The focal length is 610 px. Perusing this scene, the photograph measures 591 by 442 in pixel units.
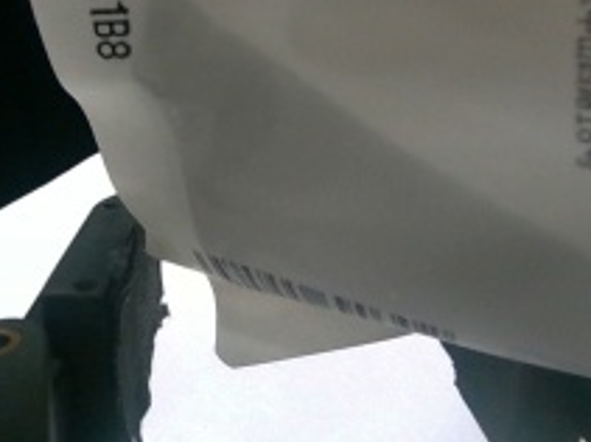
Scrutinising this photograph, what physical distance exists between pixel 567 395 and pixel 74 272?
0.06 m

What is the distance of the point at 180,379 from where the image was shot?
0.866 ft

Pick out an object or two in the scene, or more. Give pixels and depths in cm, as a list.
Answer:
- white packet (488,74): 5.6 cm

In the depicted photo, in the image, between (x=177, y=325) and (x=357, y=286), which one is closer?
(x=357, y=286)

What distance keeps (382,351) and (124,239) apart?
0.20 m

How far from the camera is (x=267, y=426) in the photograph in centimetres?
23.8

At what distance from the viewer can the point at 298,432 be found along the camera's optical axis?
0.767 ft

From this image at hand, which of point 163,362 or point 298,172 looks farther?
point 163,362

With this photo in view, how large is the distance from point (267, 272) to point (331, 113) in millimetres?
21

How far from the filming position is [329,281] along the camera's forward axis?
6.8cm

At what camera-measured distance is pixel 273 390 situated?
255mm

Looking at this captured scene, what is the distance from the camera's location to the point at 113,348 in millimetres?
74

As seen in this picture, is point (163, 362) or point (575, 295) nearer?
point (575, 295)

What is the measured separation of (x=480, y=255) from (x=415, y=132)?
1.4 centimetres

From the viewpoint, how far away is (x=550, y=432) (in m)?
0.08

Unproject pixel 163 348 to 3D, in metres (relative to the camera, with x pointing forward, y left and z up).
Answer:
(0.284, 0.062, -0.060)

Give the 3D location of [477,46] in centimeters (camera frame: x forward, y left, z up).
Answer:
(5.6, -1.6, 1.6)

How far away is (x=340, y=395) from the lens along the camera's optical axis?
249mm
